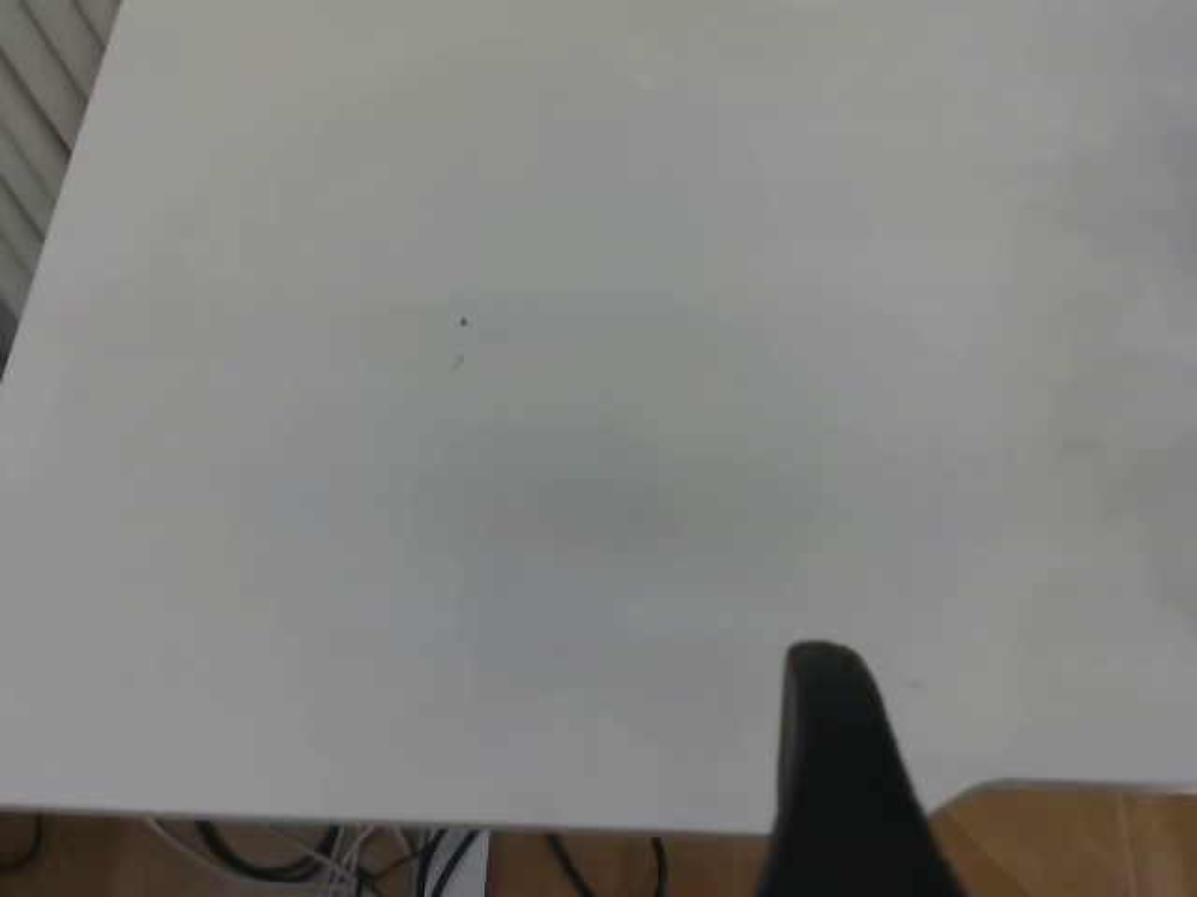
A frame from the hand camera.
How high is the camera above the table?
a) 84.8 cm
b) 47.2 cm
b
